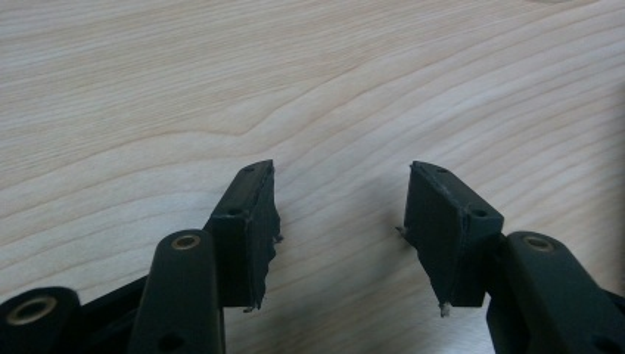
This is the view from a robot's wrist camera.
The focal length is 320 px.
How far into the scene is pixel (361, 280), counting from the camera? approx. 4 inches
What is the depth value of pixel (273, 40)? approx. 6 inches
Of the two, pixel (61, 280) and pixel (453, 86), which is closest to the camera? pixel (61, 280)
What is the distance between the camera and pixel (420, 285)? approx. 4 inches
